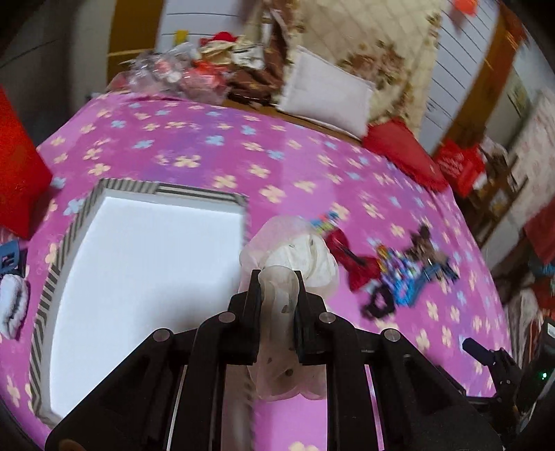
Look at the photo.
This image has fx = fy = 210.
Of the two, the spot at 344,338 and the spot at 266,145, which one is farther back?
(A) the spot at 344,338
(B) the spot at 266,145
B

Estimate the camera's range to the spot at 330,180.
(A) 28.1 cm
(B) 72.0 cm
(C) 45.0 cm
C

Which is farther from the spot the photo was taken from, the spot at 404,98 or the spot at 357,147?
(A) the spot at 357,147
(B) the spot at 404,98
B

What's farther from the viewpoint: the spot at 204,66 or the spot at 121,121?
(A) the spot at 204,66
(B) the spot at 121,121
A

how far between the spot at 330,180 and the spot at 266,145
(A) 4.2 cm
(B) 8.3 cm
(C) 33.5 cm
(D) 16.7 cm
D

